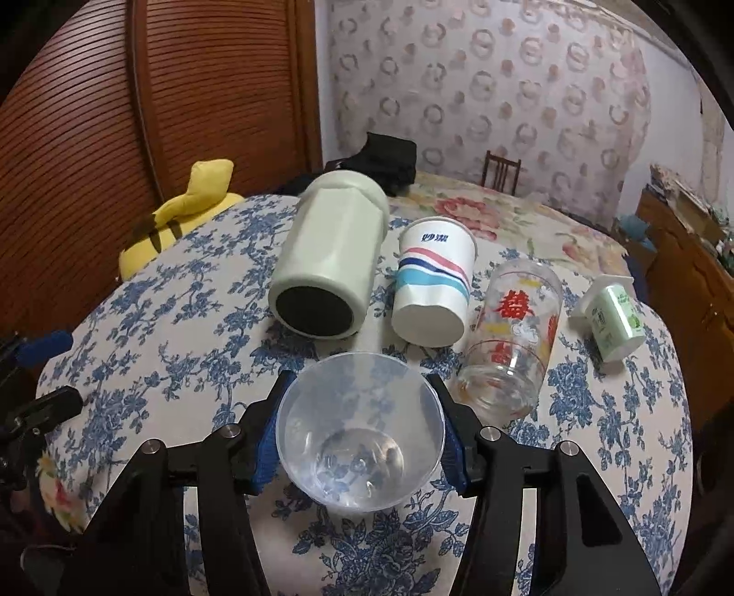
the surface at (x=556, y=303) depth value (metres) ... 0.159
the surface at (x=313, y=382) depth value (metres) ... 0.101
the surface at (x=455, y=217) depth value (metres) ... 0.925
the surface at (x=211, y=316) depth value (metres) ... 0.229
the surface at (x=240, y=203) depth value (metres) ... 0.411
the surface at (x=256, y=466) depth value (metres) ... 0.064
